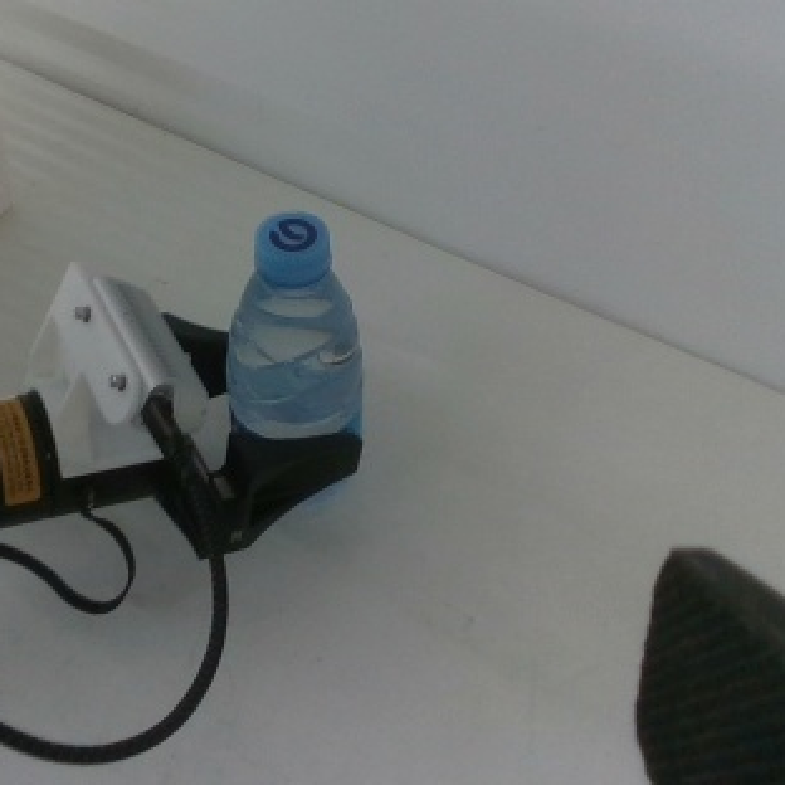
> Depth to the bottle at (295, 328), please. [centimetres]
48.1 centimetres.
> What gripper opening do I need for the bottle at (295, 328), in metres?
Best guess: 0.054 metres.
